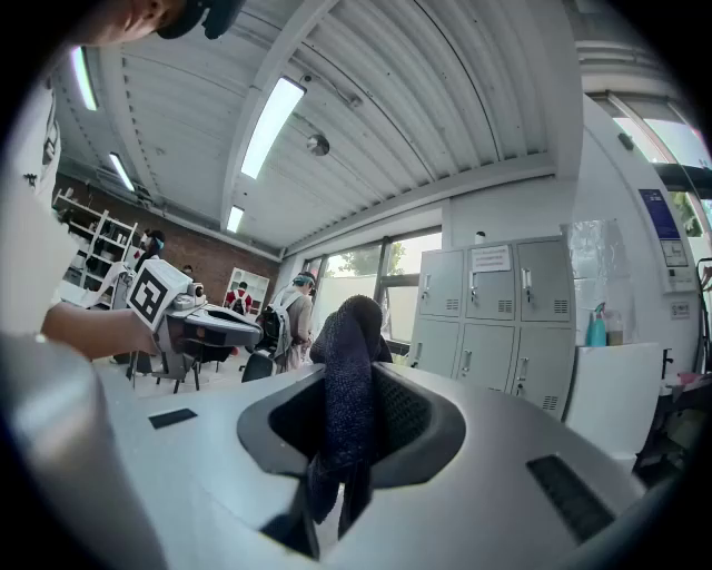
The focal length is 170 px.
**Question:** Of the two, the point at (399,294) and the point at (306,266), which is closest to the camera?
**Answer:** point at (399,294)

**Question:** camera to the point at (373,200) distance pls
In feet, please. Just the number.
**Answer:** 7.4

**Question:** How much distance lies between the point at (236,188) and the point at (436,210), point to point? In feet, please. Just the number.
**Answer:** 10.0

